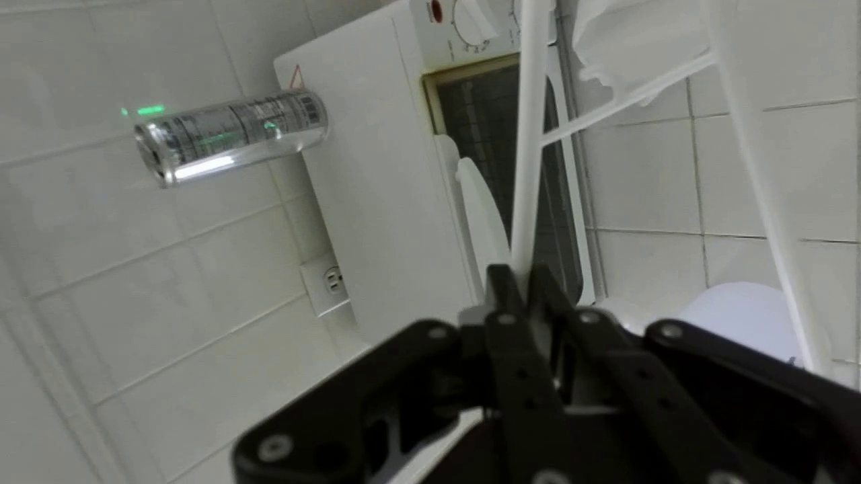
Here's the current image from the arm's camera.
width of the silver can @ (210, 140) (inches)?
The physical width of the silver can @ (210, 140) comes out to 2.1in.

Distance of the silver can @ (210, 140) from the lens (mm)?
Seen from the camera, the silver can @ (210, 140) lies at a depth of 409mm.

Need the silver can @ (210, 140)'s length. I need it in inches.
In real life, the silver can @ (210, 140) is about 6.3in long.

